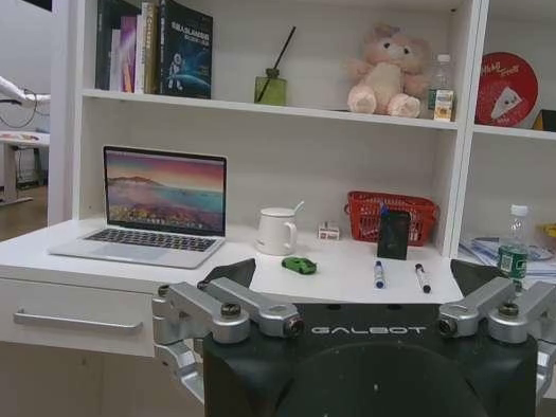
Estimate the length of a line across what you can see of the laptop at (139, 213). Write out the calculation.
Actual size ≈ 23.5 cm
Opposite edges: (134, 263), (146, 149)
Size in pixels = √((146 - 134)² + (263 - 149)²) = 115 px
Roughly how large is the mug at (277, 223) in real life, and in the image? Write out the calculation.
Actual size ≈ 10.3 cm
Opposite edges: (274, 254), (279, 207)
Size in pixels = √((279 - 274)² + (254 - 207)²) = 47 px
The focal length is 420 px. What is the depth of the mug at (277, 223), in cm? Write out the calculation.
Depth = focal length · actual size / size in pixels = 420 · 10.3 / 47 = 92.0 cm
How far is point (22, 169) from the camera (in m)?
4.875
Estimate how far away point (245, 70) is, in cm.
122.5
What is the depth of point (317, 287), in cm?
76.1
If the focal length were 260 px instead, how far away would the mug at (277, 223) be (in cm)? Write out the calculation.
Depth = focal length · actual size / size in pixels = 260 · 10.3 / 47 = 57.0 cm
